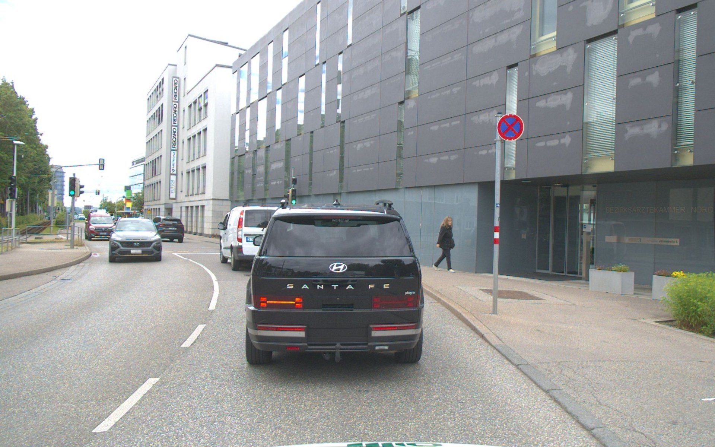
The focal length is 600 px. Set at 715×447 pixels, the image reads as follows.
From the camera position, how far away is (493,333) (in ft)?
26.4

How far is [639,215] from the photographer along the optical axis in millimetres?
17097

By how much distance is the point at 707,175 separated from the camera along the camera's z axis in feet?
49.1

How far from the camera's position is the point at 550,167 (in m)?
16.1

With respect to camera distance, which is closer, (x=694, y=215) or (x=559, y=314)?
(x=559, y=314)

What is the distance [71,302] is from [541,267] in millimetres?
14466

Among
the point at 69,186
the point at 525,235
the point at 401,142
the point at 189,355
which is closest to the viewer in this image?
the point at 189,355

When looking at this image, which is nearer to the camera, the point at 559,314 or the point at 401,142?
the point at 559,314

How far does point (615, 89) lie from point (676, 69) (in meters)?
1.76

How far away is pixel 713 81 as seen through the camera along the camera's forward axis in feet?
39.6

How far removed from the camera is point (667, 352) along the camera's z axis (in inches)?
286

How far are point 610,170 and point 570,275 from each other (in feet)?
17.2

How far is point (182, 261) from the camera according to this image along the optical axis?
73.0 ft

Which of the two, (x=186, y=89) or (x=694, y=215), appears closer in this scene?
(x=694, y=215)

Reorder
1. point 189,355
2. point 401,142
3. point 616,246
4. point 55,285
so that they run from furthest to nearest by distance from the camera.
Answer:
point 401,142 > point 616,246 > point 55,285 > point 189,355

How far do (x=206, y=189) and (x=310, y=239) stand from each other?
50.4m

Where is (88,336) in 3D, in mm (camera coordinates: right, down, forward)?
(-3716, 1499, 8113)

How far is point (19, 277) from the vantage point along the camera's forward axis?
51.7 feet

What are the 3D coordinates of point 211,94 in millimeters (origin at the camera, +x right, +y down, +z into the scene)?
(-13936, -10995, 55124)

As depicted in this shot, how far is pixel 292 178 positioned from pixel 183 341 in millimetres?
27139

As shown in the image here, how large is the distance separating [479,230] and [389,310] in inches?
551

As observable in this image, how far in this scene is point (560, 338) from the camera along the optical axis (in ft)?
25.7

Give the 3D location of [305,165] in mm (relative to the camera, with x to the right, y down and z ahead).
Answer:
(-3114, -2821, 32576)
